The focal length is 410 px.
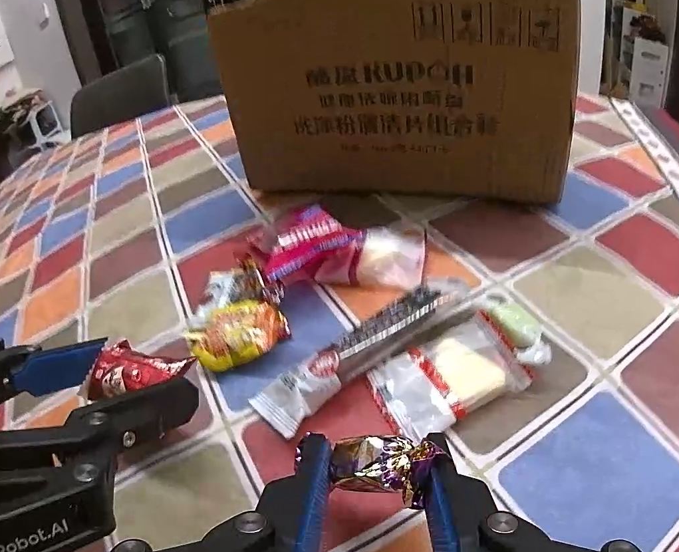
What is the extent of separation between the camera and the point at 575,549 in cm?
5.8

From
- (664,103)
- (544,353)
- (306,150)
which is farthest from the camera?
(664,103)

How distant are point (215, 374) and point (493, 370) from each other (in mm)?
131

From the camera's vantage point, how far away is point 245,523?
6.9 cm

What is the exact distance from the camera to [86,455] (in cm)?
8.7

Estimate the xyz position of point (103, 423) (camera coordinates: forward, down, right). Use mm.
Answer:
(100, 40, -70)

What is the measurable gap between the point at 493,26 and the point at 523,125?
0.06 meters

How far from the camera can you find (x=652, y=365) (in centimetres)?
14.9

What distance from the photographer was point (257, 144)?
0.28 metres

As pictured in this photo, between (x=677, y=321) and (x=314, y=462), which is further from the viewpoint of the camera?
(x=677, y=321)

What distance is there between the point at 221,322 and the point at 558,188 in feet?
0.72

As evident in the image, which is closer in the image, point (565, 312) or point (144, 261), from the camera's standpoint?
point (565, 312)

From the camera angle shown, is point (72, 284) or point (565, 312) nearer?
point (565, 312)

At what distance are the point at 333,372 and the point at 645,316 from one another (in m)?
0.16

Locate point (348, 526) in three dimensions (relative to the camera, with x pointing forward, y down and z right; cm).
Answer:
(12.8, 8.9, 0.2)

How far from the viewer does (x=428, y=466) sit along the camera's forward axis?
96 millimetres

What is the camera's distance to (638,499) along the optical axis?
0.11 meters

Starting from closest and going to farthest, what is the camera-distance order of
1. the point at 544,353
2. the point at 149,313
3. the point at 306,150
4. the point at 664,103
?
the point at 544,353, the point at 149,313, the point at 306,150, the point at 664,103

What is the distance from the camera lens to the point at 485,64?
0.20m

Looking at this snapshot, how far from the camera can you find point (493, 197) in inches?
10.19

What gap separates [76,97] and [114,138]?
40.0 cm

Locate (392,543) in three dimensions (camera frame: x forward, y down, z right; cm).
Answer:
(12.0, 9.2, 1.7)

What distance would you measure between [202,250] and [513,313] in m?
0.21
